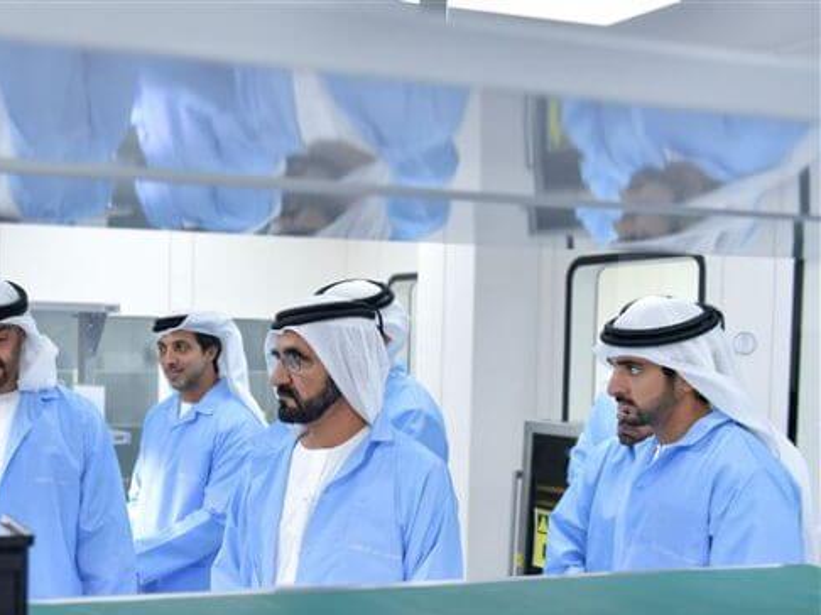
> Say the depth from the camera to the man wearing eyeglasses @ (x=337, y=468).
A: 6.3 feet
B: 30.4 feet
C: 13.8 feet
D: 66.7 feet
C
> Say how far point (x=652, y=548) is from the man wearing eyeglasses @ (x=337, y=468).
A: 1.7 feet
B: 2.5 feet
B
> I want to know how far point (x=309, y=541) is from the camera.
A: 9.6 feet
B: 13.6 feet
B
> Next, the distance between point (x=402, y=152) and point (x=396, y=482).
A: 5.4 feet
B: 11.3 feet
A
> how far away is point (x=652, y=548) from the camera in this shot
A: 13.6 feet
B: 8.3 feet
A
